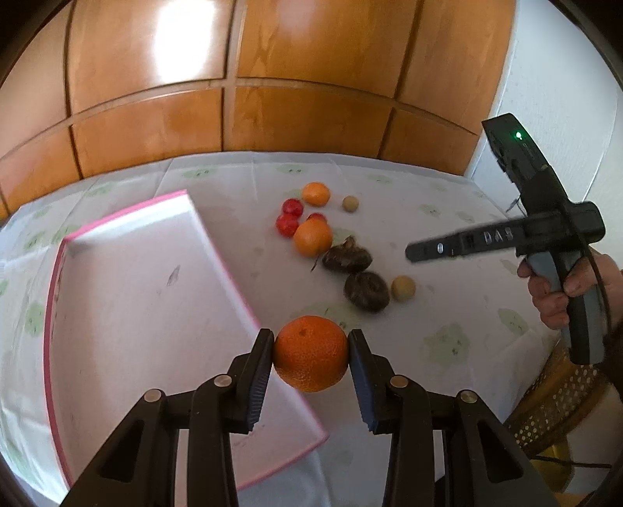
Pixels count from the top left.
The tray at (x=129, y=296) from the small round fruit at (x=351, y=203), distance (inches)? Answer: 11.9 inches
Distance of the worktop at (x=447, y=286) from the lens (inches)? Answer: 10.4 inches
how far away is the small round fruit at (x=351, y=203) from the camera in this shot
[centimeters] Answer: 33.0 centimeters
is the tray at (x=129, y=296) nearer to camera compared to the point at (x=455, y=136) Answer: yes
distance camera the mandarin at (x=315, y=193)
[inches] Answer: 12.5 inches
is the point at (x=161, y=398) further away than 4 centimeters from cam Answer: yes
